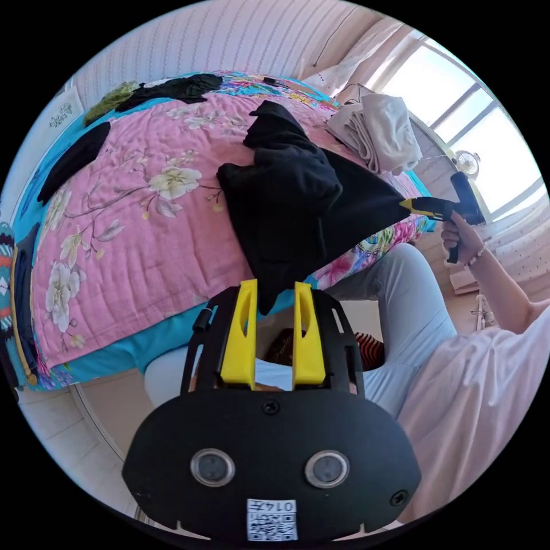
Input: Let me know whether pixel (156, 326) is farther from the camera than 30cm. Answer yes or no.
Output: no
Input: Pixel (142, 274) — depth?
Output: Roughly 20.4cm.
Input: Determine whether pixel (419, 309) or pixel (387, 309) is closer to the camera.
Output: Pixel (419, 309), it seems.
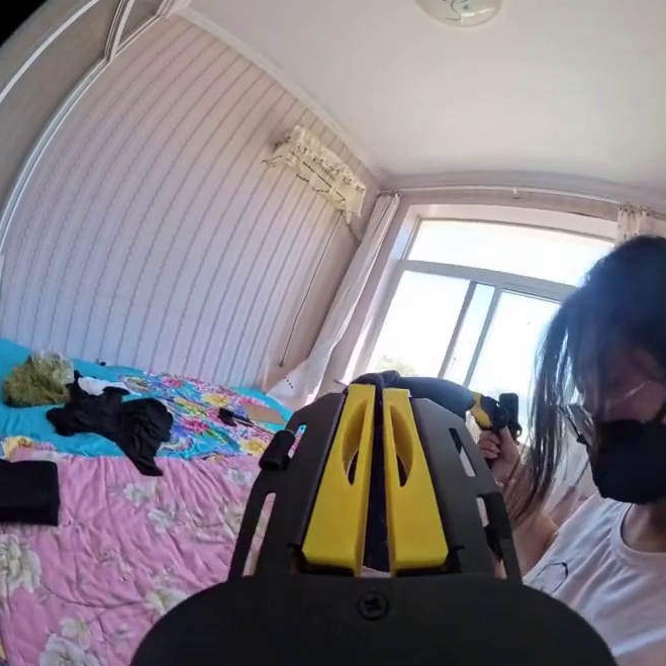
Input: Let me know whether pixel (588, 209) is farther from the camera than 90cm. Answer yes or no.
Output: yes
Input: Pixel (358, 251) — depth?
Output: Roughly 319.6cm.
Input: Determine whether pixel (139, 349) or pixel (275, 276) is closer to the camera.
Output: Pixel (139, 349), it seems.
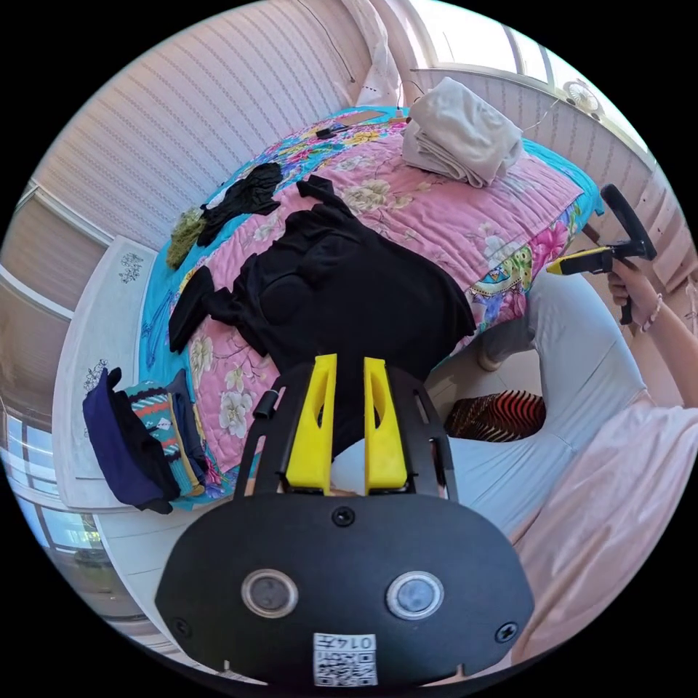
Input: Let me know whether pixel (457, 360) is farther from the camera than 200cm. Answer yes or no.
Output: no
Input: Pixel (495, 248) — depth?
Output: Roughly 39.4cm.
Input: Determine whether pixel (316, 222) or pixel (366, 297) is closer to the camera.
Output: Pixel (366, 297), it seems.
